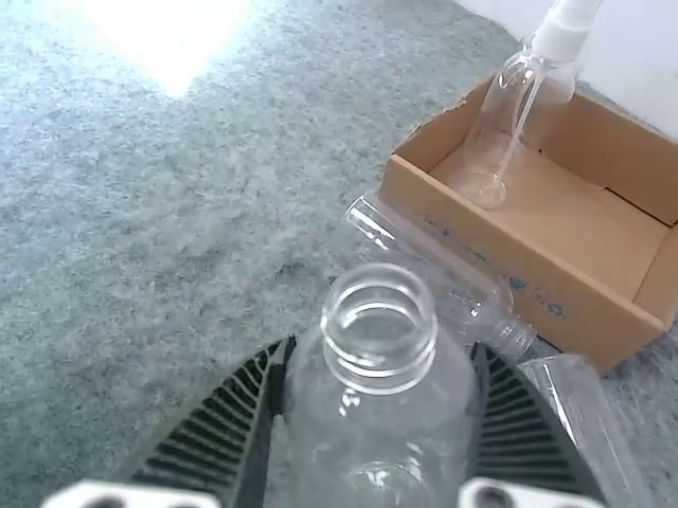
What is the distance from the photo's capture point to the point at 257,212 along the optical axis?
0.966 feet

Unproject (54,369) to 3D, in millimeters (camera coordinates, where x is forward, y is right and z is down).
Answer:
(221, -136, 53)

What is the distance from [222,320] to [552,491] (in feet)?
0.646

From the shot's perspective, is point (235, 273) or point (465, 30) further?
point (465, 30)

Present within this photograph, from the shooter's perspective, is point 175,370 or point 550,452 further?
point 175,370

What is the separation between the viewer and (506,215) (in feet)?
1.073

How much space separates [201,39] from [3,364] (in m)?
0.294

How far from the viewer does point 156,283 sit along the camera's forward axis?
0.255 metres

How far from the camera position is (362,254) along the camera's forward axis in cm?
28.5

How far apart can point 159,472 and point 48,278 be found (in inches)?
8.18

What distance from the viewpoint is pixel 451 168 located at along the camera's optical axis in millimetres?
342

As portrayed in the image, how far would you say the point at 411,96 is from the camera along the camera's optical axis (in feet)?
1.300

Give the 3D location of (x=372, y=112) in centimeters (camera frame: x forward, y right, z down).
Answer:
(37.4, 1.8, -11.1)

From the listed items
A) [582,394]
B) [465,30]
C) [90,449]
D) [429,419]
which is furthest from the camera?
[465,30]

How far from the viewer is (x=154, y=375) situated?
0.740ft

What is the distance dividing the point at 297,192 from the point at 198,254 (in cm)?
7.7

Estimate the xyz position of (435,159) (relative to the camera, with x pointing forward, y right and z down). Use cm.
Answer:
(33.3, 6.0, -6.7)

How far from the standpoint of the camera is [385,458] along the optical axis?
0.108 m

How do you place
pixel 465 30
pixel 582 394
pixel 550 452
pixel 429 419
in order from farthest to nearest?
pixel 465 30 > pixel 582 394 > pixel 429 419 > pixel 550 452

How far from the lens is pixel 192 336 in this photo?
0.240 m

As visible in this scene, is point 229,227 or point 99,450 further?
point 229,227

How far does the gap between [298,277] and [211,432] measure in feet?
0.589

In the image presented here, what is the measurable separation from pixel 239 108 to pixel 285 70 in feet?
0.211
